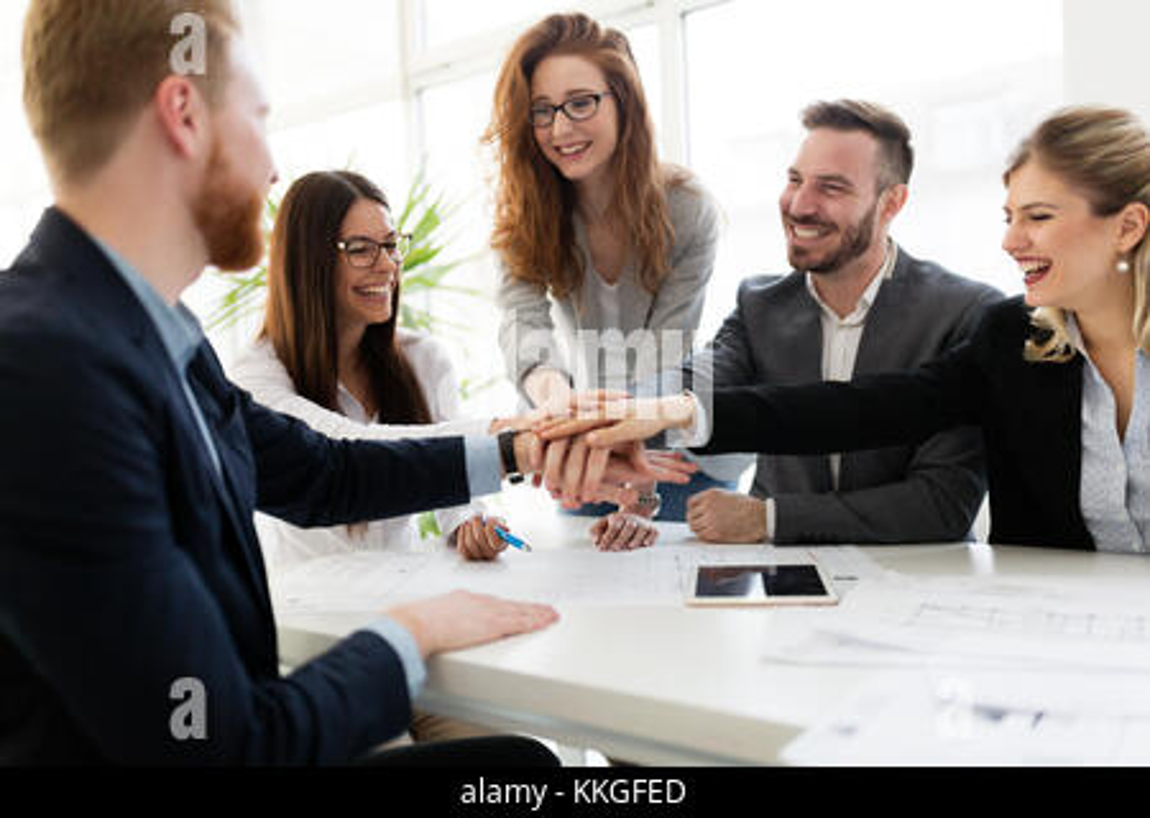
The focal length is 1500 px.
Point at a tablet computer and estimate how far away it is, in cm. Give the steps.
Position in the image: (760, 586)
Edges: (688, 586), (831, 586)
Size in pixels = 831 - 688 = 143 px
True size: about 17.3 cm
Distance from the camera = focal length * true size / size in pixels = 1500 * 17.3 / 143 = 181.5 cm
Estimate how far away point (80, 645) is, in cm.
136.5
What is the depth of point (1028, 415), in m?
2.04
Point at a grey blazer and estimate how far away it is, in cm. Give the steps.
Position in the image: (885, 346)
Edges: (801, 274), (916, 540)
Size in pixels = sqrt((916 - 801)^2 + (540 - 274)^2) = 290 px
True size: about 44.4 cm
Distance from the camera = focal length * true size / size in pixels = 1500 * 44.4 / 290 = 229.7 cm
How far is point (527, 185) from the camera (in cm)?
263.6
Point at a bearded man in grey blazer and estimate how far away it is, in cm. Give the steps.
Position in the image: (847, 341)
Edges: (842, 540), (852, 100)
Size in pixels = sqrt((852 - 842)^2 + (540 - 100)^2) = 440 px
True size: about 70.4 cm
Distance from the camera = focal length * true size / size in pixels = 1500 * 70.4 / 440 = 240.0 cm
